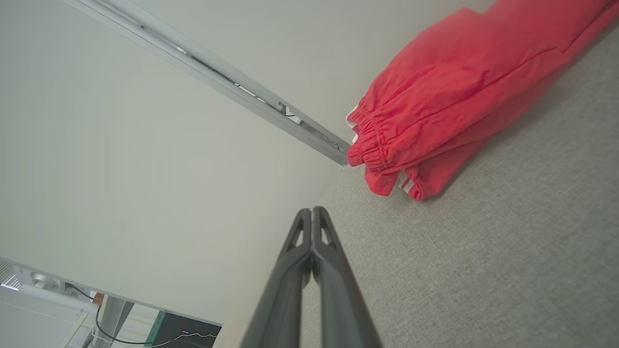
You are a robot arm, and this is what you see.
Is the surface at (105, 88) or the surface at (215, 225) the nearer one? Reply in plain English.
Out of the surface at (105, 88) and the surface at (215, 225), closest to the camera is the surface at (105, 88).
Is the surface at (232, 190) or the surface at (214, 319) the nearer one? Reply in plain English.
Out of the surface at (232, 190) and the surface at (214, 319), closest to the camera is the surface at (232, 190).
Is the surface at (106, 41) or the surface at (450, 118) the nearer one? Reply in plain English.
Out of the surface at (106, 41) and the surface at (450, 118), closest to the camera is the surface at (450, 118).
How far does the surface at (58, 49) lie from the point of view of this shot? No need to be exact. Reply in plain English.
The z-distance from the camera to the surface at (58, 49) is 54 cm.
